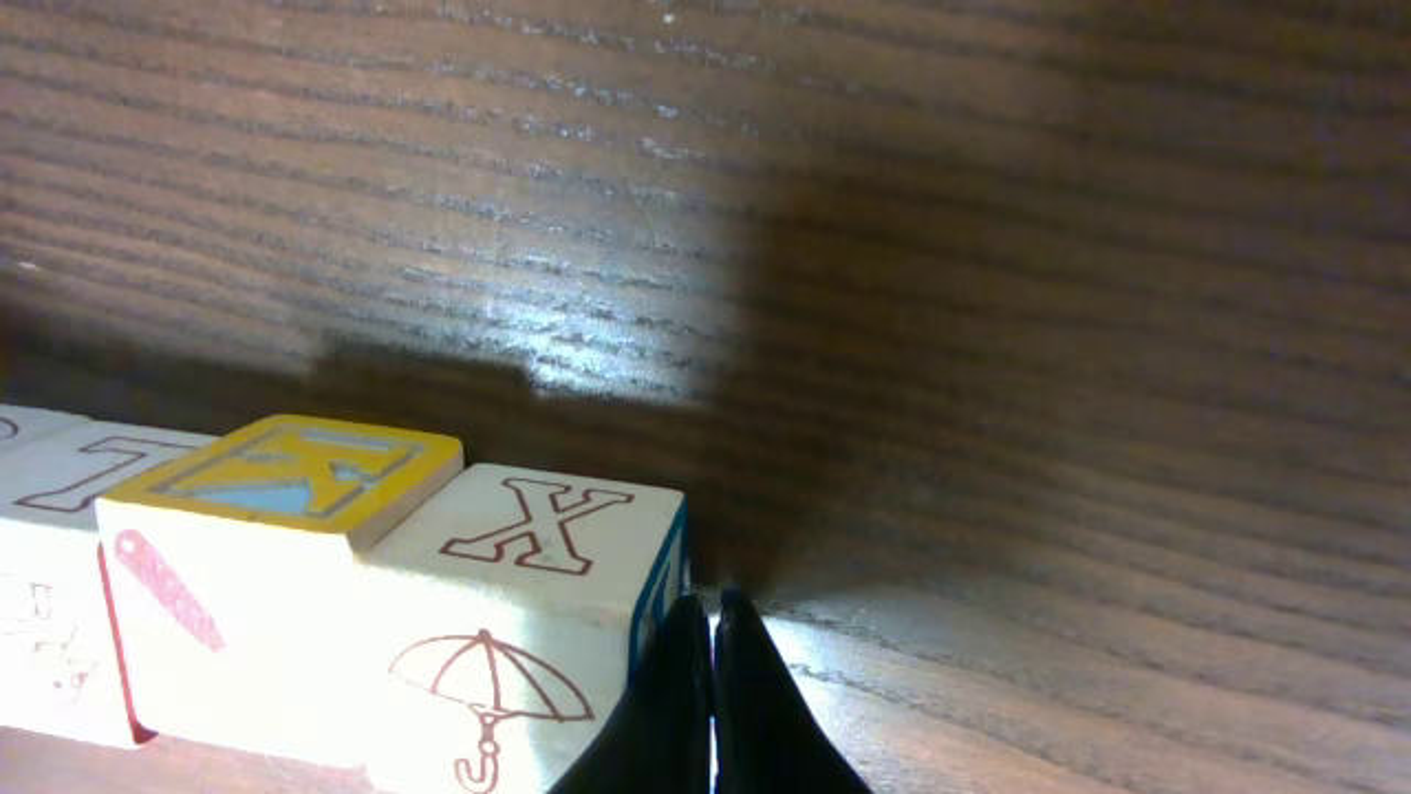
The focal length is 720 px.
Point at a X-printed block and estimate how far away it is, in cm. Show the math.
Position in the image: (521, 587)
Edge pixels: (364, 629), (653, 629)
Size in pixels = 653 - 364 = 289 px
Real size ≈ 3.2 cm
Distance = focal length * real size / size in pixels = 720 * 3.2 / 289 = 8.0 cm
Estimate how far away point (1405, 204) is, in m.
0.075
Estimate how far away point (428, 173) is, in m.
0.090
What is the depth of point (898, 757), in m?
0.105
